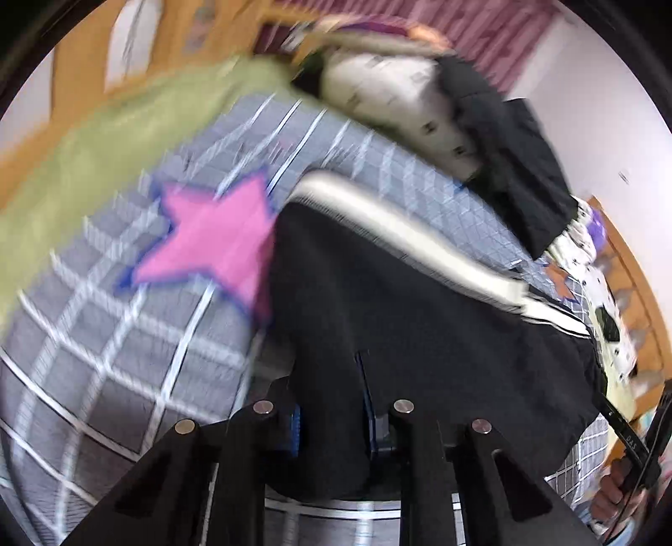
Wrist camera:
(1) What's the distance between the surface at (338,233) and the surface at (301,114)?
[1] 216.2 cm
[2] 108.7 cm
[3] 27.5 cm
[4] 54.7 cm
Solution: 3
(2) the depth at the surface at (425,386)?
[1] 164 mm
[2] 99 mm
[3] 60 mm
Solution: 1
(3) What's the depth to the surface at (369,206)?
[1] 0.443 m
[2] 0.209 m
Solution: 2
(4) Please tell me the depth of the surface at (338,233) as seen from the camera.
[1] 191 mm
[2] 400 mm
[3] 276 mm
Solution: 1
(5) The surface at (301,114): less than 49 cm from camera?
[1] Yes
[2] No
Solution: 1
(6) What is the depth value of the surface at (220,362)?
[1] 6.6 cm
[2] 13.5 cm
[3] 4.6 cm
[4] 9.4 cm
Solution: 2
